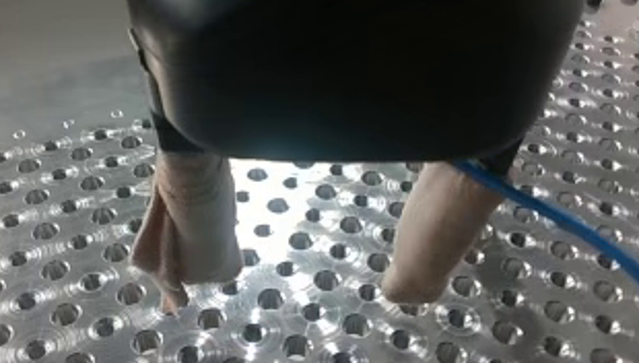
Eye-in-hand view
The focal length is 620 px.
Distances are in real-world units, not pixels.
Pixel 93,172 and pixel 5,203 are 3.4cm apart.
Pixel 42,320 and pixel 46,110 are 11.9cm apart.
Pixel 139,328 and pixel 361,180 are 10.3cm apart.
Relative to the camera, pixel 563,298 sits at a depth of 20.2cm.
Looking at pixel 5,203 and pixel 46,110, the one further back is pixel 46,110.
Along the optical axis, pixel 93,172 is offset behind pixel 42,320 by 5.6cm.
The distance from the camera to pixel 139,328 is 18.4cm.
